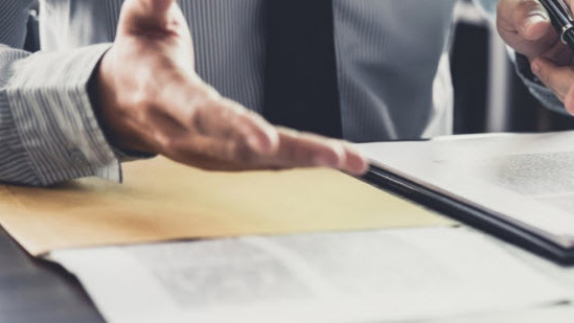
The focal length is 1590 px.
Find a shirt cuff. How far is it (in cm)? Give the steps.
Pixel: (61, 116)
Edges: (44, 52), (76, 177)
Size in pixels = sqrt((76 - 44)^2 + (177 - 52)^2) = 129 px
True size: about 9.8 cm
Depth = focal length * true size / size in pixels = 1590 * 9.8 / 129 = 120.8 cm
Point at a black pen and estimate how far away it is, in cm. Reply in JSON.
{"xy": [573, 43], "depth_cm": 141.5}
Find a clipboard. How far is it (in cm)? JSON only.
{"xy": [533, 243], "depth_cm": 108.9}
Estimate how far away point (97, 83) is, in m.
1.16
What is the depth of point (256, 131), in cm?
100.0
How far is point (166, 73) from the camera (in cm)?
107.5
